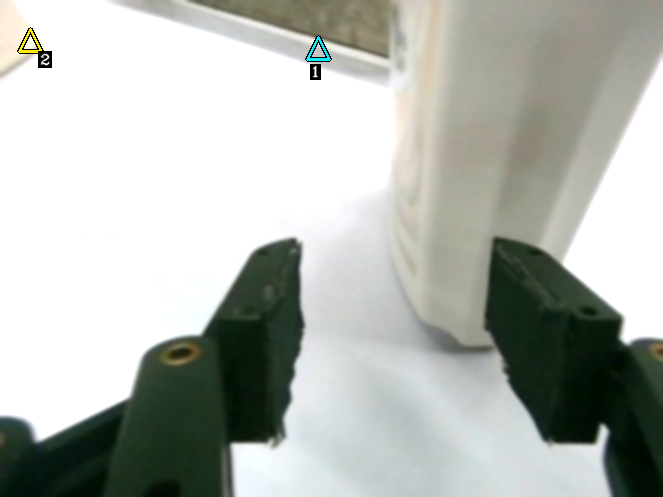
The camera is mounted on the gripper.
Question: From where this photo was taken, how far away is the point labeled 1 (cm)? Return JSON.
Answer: {"value_cm": 27.1}

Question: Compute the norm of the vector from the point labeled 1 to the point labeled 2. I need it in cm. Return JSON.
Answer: {"value_cm": 19.4}

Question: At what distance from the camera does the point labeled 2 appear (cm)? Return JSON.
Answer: {"value_cm": 30.5}

